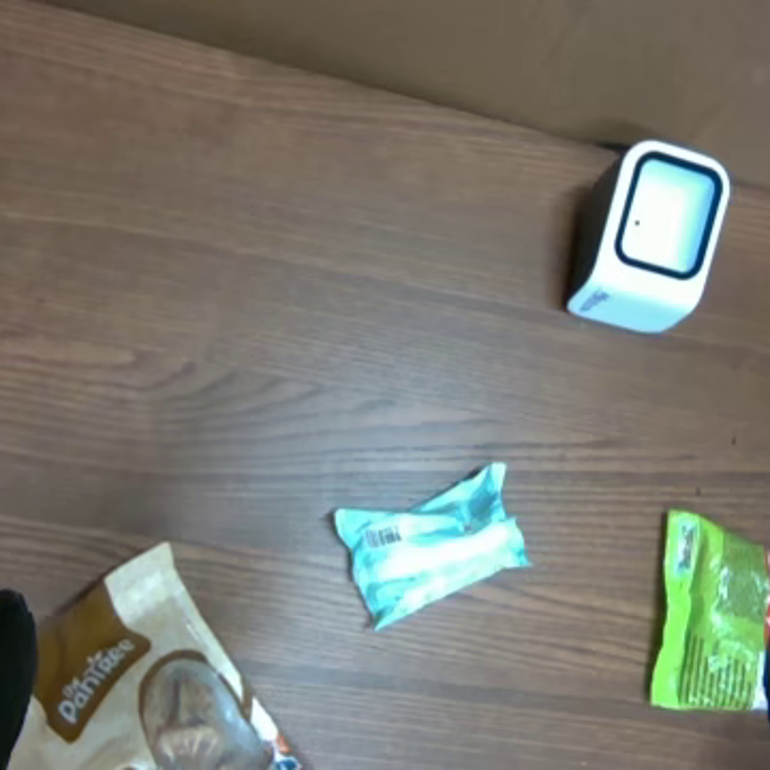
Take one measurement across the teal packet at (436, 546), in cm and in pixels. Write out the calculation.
Physical size ≈ 12.3 cm
Opposite edges: (353, 571), (515, 523)
Size in pixels = √((515 - 353)² + (571 - 523)²) = 169 px
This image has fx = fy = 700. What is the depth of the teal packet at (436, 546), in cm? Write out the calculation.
Distance = focal length × physical size / size in pixels = 700 × 12.3 / 169 = 50.9 cm
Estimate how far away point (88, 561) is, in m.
0.453
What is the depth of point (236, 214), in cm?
52.2
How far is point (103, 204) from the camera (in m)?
0.503
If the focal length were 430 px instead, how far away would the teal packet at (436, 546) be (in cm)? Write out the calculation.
Distance = focal length × physical size / size in pixels = 430 × 12.3 / 169 = 31.3 cm
